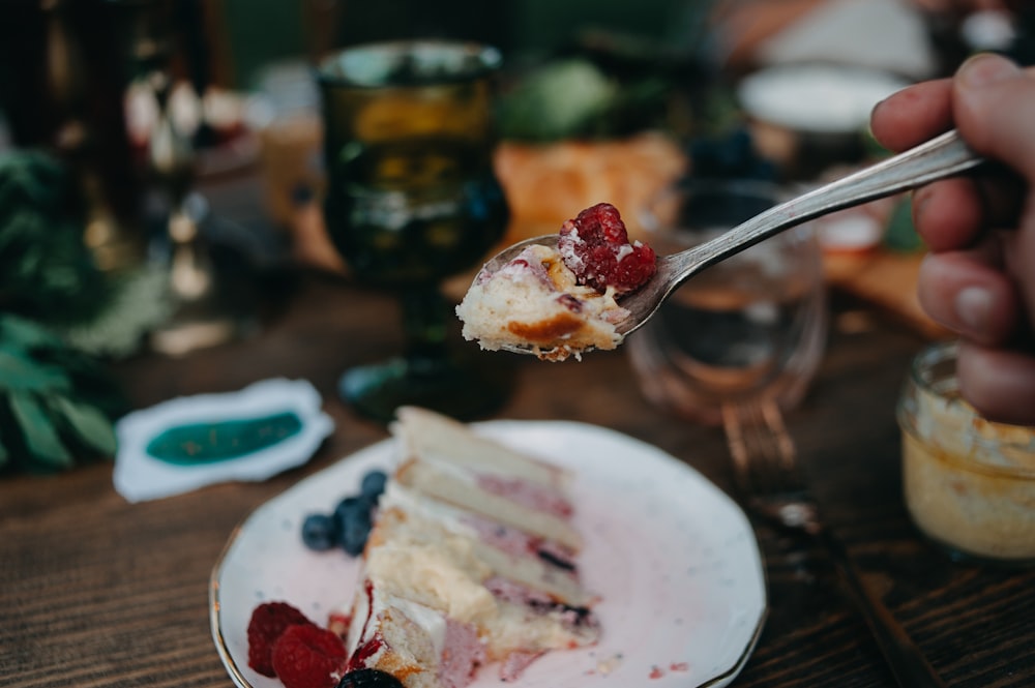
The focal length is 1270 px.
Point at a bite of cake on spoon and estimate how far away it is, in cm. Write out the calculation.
Pixel: (560, 290)
Edges: (465, 337), (649, 246)
Apparent size = √((649 − 465)² + (337 − 246)²) = 205 px
Actual size ≈ 5.7 cm
Distance = focal length × actual size ÷ apparent size = 1270 × 5.7 ÷ 205 = 35.3 cm
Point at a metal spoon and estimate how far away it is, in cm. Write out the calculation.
Pixel: (776, 220)
Edges: (507, 349), (971, 150)
Apparent size = √((971 − 507)² + (349 − 150)²) = 505 px
Actual size ≈ 13.1 cm
Distance = focal length × actual size ÷ apparent size = 1270 × 13.1 ÷ 505 = 32.9 cm
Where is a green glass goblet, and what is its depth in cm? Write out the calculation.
Pixel: (413, 208)
Edges: (404, 43), (425, 407)
Apparent size = √((425 − 404)² + (407 − 43)²) = 365 px
Actual size ≈ 13.4 cm
Distance = focal length × actual size ÷ apparent size = 1270 × 13.4 ÷ 365 = 46.6 cm
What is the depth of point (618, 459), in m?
0.441
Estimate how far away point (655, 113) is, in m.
0.681
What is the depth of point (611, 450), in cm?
44.5
